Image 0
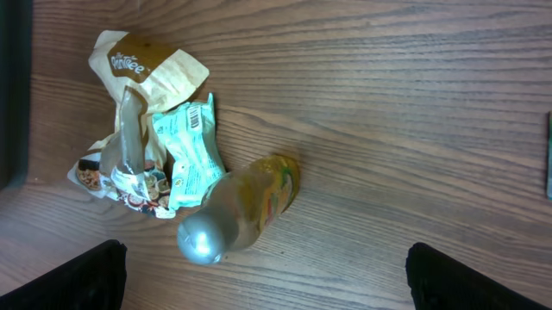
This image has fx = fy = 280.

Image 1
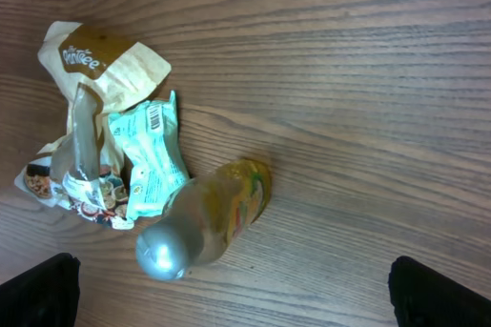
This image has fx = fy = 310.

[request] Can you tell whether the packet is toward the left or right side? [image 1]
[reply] left
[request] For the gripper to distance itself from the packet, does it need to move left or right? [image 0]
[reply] right
